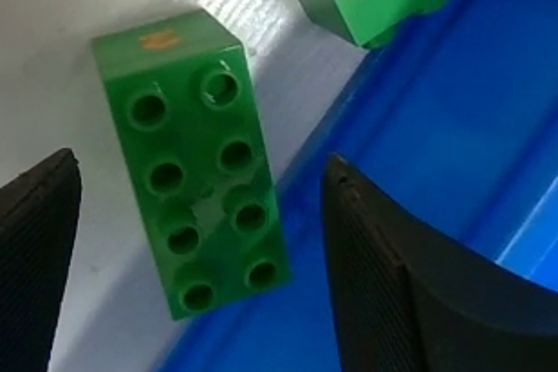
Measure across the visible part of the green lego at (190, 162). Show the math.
Actual size ≈ 3.0 cm
Edge pixels: (132, 180), (262, 142)
Size in pixels = sqrt((262 - 132)^2 + (180 - 142)^2) = 135 px
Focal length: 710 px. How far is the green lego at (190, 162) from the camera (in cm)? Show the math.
Depth = focal length * actual size / size in pixels = 710 * 3.0 / 135 = 15.8 cm
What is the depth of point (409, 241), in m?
0.096
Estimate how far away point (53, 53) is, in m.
0.183
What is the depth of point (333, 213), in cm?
12.7
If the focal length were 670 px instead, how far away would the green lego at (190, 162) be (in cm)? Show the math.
Depth = focal length * actual size / size in pixels = 670 * 3.0 / 135 = 14.9 cm
